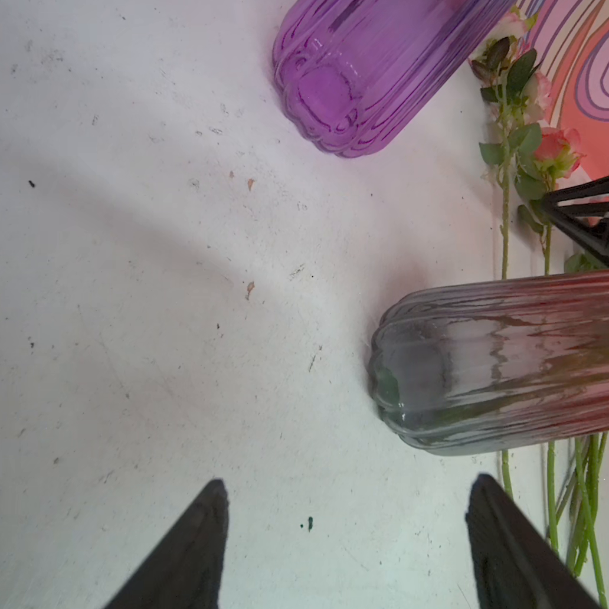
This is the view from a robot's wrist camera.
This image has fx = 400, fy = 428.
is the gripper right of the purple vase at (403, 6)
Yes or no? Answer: no
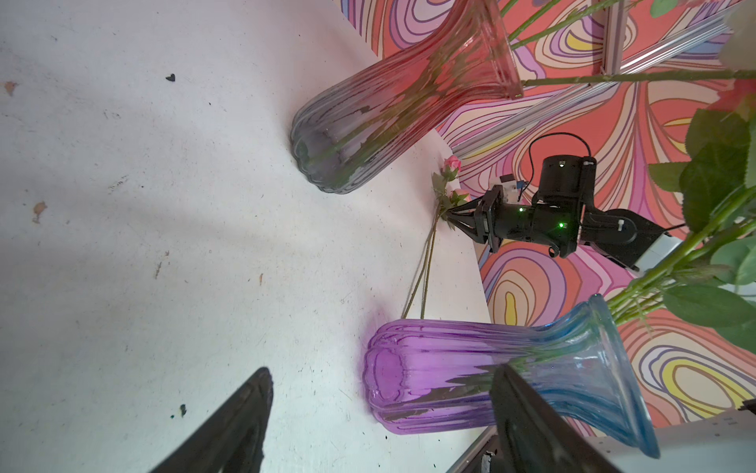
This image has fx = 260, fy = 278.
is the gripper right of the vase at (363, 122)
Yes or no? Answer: yes
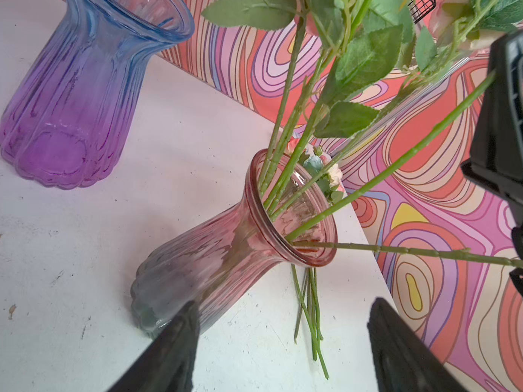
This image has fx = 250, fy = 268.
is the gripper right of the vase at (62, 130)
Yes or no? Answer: yes
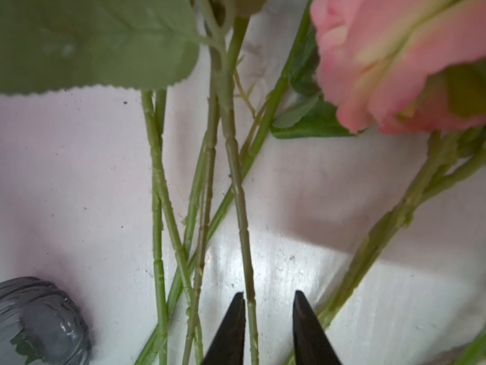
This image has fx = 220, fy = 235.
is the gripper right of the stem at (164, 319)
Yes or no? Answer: yes
